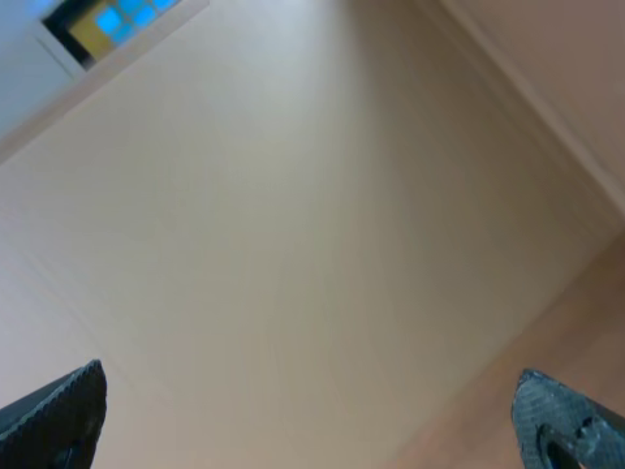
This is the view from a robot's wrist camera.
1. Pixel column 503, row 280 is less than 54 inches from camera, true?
Yes.
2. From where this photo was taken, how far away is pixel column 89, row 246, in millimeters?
618 millimeters.
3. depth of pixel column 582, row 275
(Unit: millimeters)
667 millimeters.
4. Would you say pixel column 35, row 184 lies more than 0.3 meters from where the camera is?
Yes.
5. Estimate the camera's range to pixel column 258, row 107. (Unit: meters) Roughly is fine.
0.64 meters.
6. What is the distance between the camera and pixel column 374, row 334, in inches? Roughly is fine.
26 inches.
